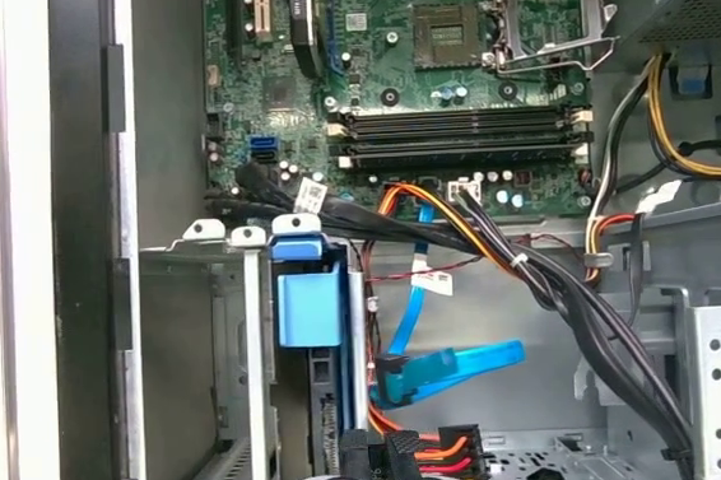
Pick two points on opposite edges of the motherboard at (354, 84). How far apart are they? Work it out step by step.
Physical size ≈ 24.3 cm
Edges: (205, 84), (587, 84)
Size in the image = 587 - 205 = 382 px
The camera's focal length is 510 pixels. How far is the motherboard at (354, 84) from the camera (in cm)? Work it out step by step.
Distance from the camera = focal length * physical size / size in the image = 510 * 24.3 / 382 = 32.4 cm
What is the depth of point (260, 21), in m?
0.31
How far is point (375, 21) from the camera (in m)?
0.33
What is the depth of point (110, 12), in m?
0.18
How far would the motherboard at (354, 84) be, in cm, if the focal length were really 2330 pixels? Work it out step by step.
Distance from the camera = focal length * physical size / size in the image = 2330 * 24.3 / 382 = 148.2 cm
